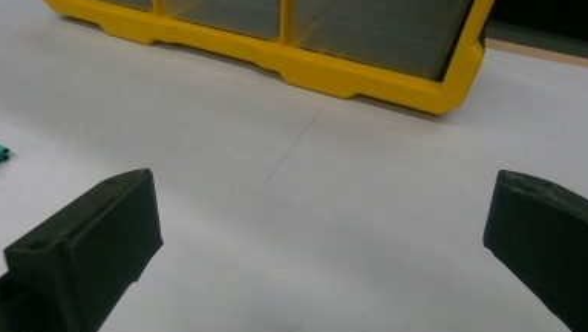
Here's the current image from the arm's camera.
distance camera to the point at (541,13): 112.7 cm.
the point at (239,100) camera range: 24.6 cm.
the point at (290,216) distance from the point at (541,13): 138.4 cm.
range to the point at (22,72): 25.7 cm.
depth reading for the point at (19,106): 22.5 cm.
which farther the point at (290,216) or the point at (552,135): The point at (552,135).
